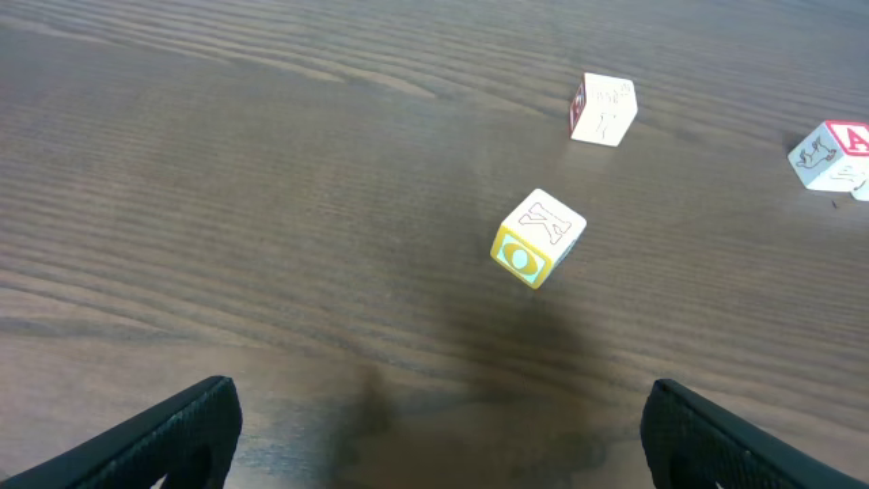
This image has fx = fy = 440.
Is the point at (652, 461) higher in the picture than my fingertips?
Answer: No.
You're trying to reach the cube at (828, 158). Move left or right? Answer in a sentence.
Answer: For the cube at (828, 158), it's right.
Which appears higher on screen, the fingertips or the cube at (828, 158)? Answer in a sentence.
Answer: In the image, the cube at (828, 158) appears higher than the fingertips.
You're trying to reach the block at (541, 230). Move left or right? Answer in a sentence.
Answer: For the block at (541, 230), it's right.
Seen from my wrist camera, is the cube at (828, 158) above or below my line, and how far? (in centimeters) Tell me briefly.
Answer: Should be 0.4 centimetres up.
